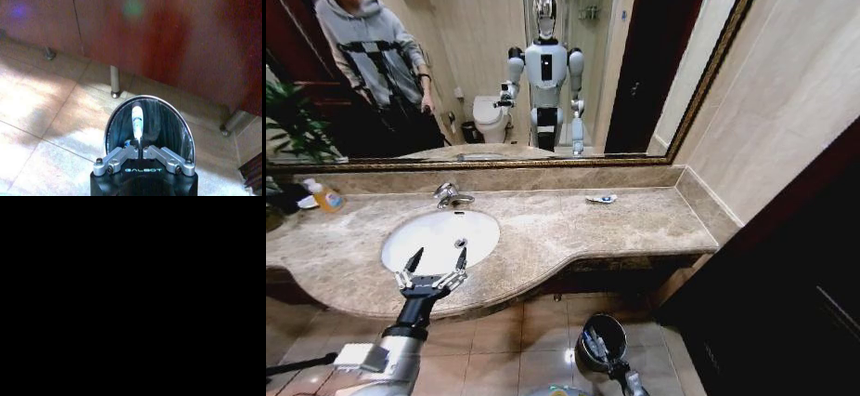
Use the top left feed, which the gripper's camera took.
Could you check which is nearer to the camera, the surface at [78, 66] or the surface at [157, 60]?
Answer: surface at [157, 60]
Estimate the real-world distance between the surface at [235, 102] and the surface at [97, 32]. Use cm. Leave out the unit.
Answer: 56.9
Please give distance of the surface at [78, 66] from the surface at [34, 87]. Use cm. Leave out the unit.
Answer: 26.0
Measure the straight-line distance from the surface at [233, 172] to the surface at [157, 60]. Use cm. Leave out the unit.
Answer: 49.9
Can you tell me which is farther away, the surface at [22, 63] or the surface at [97, 32]?
Answer: surface at [22, 63]
